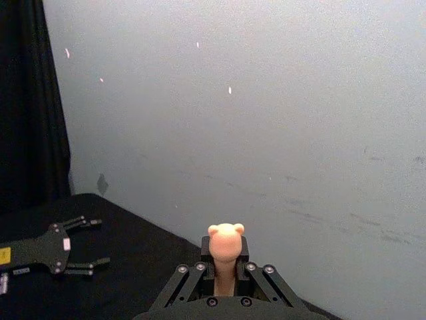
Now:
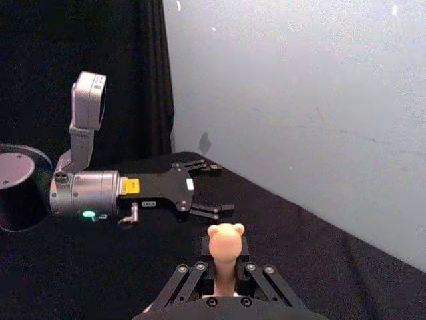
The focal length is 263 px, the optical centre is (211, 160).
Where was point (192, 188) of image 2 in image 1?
[68, 248]
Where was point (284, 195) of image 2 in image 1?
[174, 231]
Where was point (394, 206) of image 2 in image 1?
[248, 234]
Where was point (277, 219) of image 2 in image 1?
[164, 256]
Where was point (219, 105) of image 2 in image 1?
[112, 149]
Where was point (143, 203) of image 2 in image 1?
[15, 272]
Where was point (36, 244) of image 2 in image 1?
out of view
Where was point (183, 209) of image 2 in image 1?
[57, 270]
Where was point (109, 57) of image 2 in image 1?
out of view
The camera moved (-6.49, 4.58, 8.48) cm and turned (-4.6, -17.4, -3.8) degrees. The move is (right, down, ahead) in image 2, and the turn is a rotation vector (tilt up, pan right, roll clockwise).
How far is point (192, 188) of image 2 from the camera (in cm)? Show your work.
In image 1: (68, 248)
Lens distortion: small
Corrected for the turn = (68, 248) rotated by (4.6, 17.4, 3.8) degrees = (157, 211)
Shift in x = 157 - 192 = -35 px
Pixels from centre = 157 - 211 = -54 px
Depth = (focal length * move right - pixels from centre * move ahead) / shift = (263 * (-6.49) - (-54) * 8.48) / (-35) = (-1706.87 - (-457.92)) / (-35) = -1248.95 / (-35) = 35.7 cm
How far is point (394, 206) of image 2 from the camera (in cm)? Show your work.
In image 1: (248, 234)
Lens distortion: small
Corrected for the turn = (248, 234) rotated by (4.6, 17.4, 3.8) degrees = (329, 222)
Shift in x = 329 - 394 = -65 px
Pixels from centre = 329 - 211 = 118 px
Depth = (focal length * move right - pixels from centre * move ahead) / shift = (263 * (-6.49) - 118 * 8.48) / (-65) = (-1706.87 - 1000.64) / (-65) = -2707.51 / (-65) = 41.7 cm
